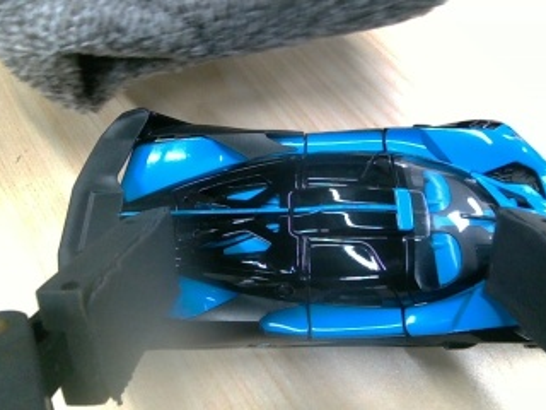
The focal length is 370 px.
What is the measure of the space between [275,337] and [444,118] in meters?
0.107

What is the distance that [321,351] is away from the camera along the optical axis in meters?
0.114

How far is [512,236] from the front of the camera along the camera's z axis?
7.6 cm

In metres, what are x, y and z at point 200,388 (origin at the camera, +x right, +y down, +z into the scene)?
(-0.022, 0.056, 0.114)

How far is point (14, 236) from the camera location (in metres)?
0.141

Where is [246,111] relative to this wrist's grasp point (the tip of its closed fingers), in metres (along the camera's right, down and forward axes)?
(-0.027, -0.044, 0.041)

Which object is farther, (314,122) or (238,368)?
(314,122)

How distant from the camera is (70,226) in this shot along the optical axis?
0.100 metres

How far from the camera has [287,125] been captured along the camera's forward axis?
148mm

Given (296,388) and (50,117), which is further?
(50,117)

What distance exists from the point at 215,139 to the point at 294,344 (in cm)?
6.3

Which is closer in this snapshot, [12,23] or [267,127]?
[12,23]

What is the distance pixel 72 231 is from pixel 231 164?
4.5 centimetres

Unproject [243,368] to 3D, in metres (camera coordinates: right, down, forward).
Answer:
(-0.009, 0.050, 0.115)

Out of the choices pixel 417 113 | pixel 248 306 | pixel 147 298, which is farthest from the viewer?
pixel 417 113

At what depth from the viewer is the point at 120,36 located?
0.109m

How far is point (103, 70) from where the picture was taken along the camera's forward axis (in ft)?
0.403

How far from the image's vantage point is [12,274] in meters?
0.135

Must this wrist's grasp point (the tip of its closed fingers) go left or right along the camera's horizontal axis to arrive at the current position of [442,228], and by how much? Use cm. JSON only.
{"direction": "right", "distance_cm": 3.1}

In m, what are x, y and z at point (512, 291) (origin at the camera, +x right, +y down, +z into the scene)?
(0.052, 0.019, 0.077)

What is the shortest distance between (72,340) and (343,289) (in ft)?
0.196

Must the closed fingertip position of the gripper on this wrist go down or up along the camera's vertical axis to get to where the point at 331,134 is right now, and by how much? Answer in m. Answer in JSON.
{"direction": "up", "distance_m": 0.029}

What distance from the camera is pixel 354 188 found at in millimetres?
97

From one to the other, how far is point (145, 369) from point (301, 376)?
0.048m

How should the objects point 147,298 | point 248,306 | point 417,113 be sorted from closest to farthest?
point 147,298
point 248,306
point 417,113

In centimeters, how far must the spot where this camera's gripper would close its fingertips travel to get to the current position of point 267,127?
5.6

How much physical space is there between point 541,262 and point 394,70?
0.109m
